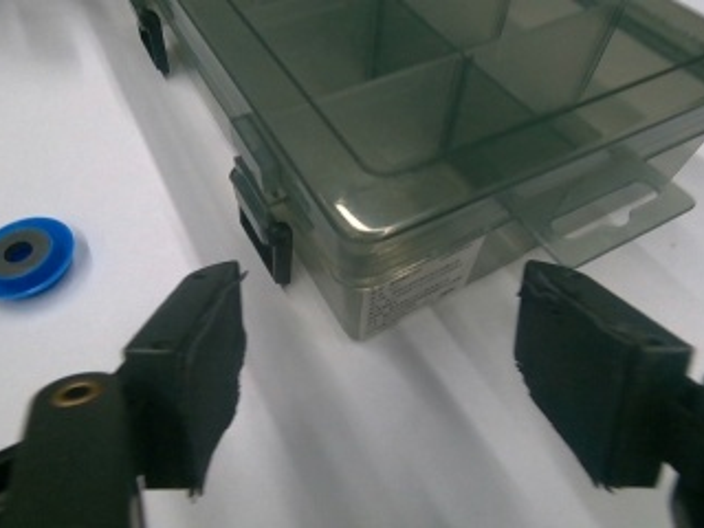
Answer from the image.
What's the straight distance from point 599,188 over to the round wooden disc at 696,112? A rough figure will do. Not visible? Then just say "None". None
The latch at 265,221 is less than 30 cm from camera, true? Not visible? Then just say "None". yes
